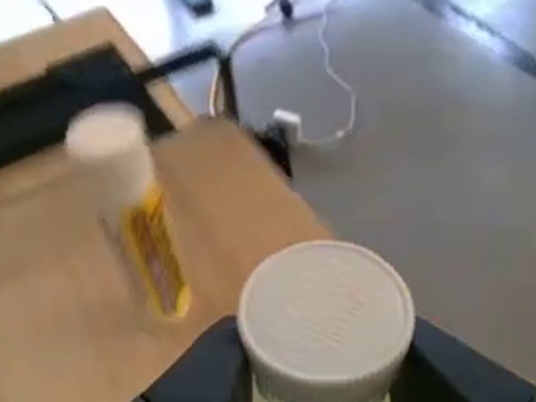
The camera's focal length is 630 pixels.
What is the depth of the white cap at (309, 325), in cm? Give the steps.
Physical size ~ 2.5 cm
Edge pixels: (237, 325), (412, 325)
Size in pixels = 412 - 237 = 175 px
Depth = focal length * physical size / size in pixels = 630 * 2.5 / 175 = 9.0 cm
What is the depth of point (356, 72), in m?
1.935
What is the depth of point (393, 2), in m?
2.191
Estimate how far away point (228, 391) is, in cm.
7.5
